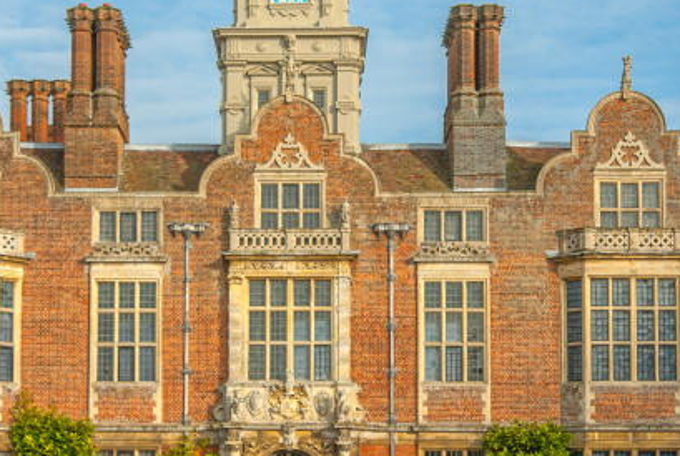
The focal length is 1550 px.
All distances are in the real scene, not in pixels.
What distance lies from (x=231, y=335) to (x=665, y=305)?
8.84 metres

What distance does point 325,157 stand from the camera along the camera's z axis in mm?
32472

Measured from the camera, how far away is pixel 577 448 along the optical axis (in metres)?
31.4

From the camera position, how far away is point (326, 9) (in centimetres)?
4087

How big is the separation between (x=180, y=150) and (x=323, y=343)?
557 cm

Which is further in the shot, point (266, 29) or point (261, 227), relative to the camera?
point (266, 29)

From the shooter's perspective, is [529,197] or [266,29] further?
[266,29]

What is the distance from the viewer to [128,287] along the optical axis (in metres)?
32.0

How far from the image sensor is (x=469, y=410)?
3177cm

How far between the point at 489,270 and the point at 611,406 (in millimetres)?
3677

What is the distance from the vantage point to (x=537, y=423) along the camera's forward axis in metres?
31.4

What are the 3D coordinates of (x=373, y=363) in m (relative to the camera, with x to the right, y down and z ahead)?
(0.68, 2.78, 31.86)

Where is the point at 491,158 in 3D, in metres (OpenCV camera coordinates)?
(3.19, -1.46, 32.77)

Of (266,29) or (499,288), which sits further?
(266,29)

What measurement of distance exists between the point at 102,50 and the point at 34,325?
6064 millimetres

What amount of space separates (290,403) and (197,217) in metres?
4.39

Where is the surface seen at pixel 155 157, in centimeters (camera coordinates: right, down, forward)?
(-402, -154, 3363)

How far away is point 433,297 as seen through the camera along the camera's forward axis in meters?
32.1

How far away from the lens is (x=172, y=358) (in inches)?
1252

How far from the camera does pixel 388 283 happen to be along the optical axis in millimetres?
32006

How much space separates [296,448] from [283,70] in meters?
12.4
